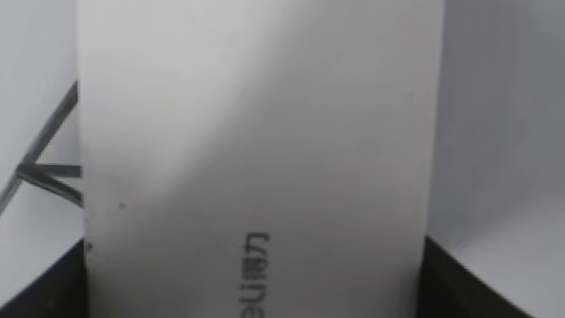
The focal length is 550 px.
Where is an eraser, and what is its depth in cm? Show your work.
Position in the image: (259, 159)
Opposite edges: (83, 170), (430, 170)
Size in pixels = 430 - 83 = 347 px
Physical size ≈ 6.2 cm
Depth = focal length · physical size / size in pixels = 550 · 6.2 / 347 = 9.8 cm
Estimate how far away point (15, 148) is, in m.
0.14
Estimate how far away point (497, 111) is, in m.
0.13
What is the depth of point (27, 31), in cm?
13.0
